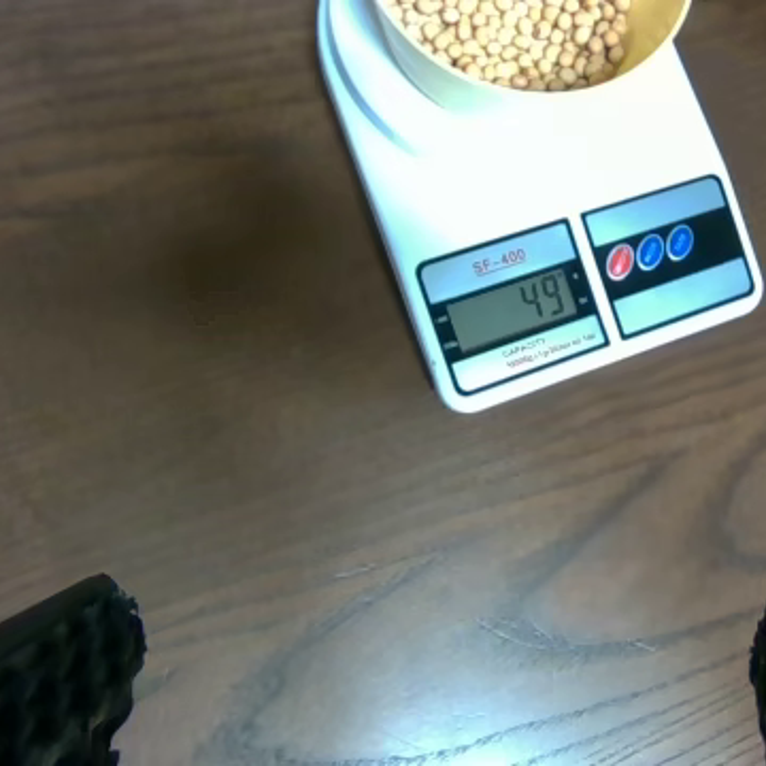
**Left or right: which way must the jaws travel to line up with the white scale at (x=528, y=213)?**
right

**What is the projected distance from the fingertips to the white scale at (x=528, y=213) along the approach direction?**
approximately 21.1 cm

